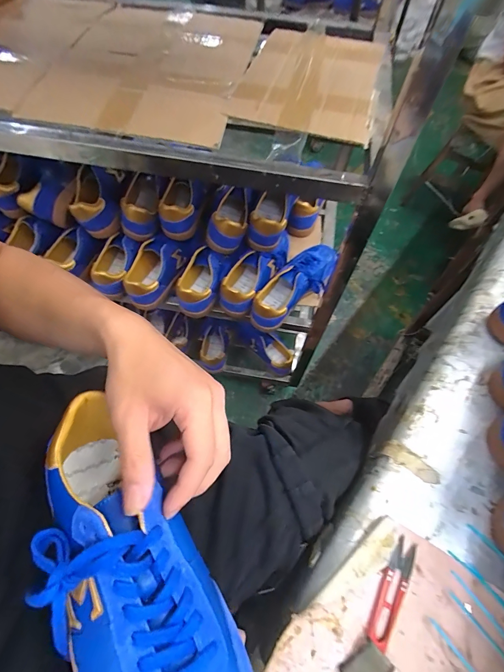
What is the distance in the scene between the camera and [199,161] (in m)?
0.412

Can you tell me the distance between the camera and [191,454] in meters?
0.223

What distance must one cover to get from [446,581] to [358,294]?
1162 mm

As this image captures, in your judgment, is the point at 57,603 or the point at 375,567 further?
the point at 375,567

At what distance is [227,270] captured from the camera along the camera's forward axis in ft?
2.336

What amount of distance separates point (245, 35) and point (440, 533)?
34.22 inches

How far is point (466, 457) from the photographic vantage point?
1.287ft

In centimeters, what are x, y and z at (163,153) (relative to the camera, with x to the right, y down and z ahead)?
(-11.5, -23.8, 41.8)

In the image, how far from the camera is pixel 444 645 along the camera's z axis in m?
0.304

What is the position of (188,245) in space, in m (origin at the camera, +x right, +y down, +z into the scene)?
(-0.149, -0.211, 0.750)

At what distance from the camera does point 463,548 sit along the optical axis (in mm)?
345

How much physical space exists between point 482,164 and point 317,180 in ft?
5.765

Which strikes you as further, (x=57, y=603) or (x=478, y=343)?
(x=478, y=343)

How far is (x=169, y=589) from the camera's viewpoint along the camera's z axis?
201 mm

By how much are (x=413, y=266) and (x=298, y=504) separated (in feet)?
4.580

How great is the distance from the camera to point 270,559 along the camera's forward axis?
0.354 metres

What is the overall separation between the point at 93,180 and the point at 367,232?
1.931 feet

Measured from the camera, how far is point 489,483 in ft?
1.240

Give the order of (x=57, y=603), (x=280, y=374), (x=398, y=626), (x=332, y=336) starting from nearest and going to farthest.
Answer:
(x=57, y=603), (x=398, y=626), (x=280, y=374), (x=332, y=336)

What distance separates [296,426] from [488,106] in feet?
4.689

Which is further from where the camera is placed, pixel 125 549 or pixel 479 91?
pixel 479 91

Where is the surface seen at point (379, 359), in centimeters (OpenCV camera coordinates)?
(48.9, 9.0, 123.5)

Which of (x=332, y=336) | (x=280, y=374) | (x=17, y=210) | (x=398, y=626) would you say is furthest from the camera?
(x=332, y=336)
